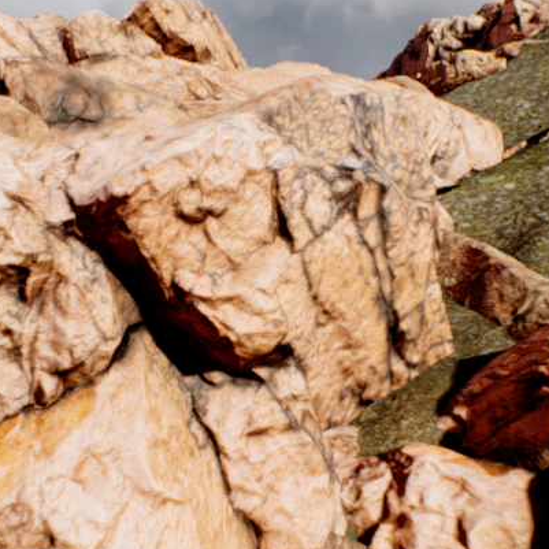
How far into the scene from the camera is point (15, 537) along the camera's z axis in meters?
11.5

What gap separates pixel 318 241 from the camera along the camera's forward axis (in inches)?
715

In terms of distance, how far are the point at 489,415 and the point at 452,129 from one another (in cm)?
2973

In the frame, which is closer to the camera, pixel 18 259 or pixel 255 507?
pixel 18 259

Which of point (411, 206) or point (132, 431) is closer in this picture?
point (132, 431)

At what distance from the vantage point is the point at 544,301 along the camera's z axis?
86.7 feet

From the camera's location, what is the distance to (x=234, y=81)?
36.0 m

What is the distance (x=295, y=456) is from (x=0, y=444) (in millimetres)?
10765

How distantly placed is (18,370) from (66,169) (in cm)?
928

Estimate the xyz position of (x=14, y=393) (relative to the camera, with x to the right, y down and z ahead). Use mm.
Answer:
(-9487, 4341, 14557)

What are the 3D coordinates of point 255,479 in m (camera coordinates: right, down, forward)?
(-0.77, 7.83, 16.28)

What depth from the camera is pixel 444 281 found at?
103 ft

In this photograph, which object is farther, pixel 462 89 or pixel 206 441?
pixel 462 89

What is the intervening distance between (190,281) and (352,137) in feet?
32.4

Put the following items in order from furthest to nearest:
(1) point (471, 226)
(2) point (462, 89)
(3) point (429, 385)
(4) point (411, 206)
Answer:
1. (2) point (462, 89)
2. (1) point (471, 226)
3. (3) point (429, 385)
4. (4) point (411, 206)

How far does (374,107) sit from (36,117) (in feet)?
57.9

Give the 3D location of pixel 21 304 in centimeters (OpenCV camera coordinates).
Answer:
(-919, 108, 1469)

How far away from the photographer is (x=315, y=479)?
16687 mm

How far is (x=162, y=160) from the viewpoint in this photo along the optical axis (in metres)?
15.2

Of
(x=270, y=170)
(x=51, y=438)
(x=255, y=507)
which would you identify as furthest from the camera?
(x=270, y=170)

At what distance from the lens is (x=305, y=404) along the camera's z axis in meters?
17.6

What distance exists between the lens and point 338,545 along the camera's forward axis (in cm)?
1581

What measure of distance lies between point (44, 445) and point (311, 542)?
33.5ft
